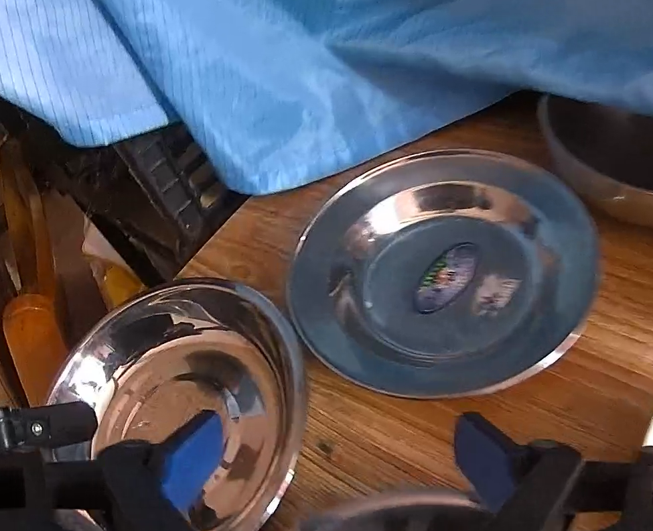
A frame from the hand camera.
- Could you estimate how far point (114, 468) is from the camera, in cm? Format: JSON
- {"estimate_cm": 7.7}
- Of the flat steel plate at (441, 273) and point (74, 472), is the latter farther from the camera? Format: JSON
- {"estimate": false}
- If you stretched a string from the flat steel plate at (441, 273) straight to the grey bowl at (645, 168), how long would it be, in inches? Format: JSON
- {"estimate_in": 5.3}
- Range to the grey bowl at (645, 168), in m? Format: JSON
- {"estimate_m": 0.230}
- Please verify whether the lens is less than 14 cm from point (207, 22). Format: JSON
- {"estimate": false}
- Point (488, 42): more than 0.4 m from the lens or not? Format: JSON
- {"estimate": false}
